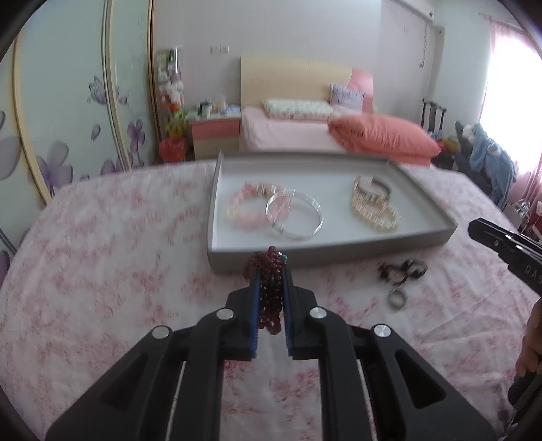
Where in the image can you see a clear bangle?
[295, 217]

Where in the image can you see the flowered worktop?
(117,272)

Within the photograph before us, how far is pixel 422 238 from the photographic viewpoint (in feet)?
0.664

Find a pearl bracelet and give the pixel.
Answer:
(374, 209)

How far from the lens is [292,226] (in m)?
0.243

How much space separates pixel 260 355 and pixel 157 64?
86.29 inches

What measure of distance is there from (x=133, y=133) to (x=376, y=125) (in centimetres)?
172.3

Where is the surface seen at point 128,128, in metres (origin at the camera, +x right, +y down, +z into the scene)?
(-1.059, -0.682, 1.192)

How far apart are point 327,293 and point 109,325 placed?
0.679 ft

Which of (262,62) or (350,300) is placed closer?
(350,300)

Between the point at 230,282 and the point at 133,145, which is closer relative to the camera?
the point at 230,282

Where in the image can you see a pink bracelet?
[246, 209]

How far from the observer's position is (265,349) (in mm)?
139

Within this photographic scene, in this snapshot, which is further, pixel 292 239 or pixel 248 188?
pixel 248 188

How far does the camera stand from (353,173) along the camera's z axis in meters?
0.353

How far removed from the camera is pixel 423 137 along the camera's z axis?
106.3cm

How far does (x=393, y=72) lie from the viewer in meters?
1.789

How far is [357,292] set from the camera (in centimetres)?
18.0

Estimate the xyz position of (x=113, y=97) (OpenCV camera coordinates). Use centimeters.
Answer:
(-100.0, -78.7, 88.4)

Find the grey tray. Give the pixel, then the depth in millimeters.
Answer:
(340, 249), 186 millimeters

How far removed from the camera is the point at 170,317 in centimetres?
15.1

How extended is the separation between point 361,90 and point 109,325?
2.595 metres

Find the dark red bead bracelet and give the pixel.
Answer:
(270, 290)
